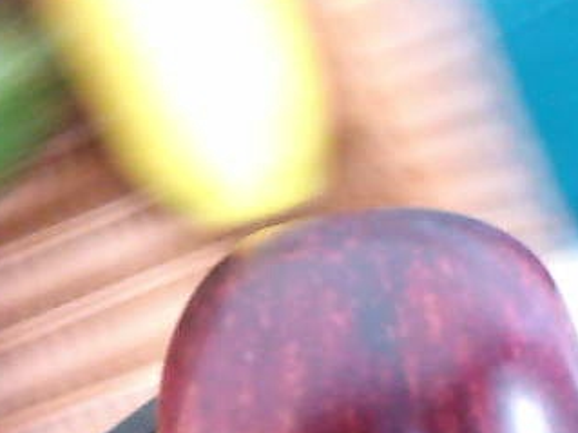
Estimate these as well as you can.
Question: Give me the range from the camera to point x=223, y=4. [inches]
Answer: The depth is 9 inches.

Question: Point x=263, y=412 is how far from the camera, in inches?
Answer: Roughly 4 inches.

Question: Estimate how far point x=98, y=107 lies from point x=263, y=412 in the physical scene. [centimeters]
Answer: Approximately 17 centimeters.

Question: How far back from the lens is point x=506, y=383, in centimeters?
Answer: The camera is 10 centimeters from point x=506, y=383.

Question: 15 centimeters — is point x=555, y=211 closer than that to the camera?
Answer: No

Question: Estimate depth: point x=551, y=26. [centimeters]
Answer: Point x=551, y=26 sits about 28 centimeters away.

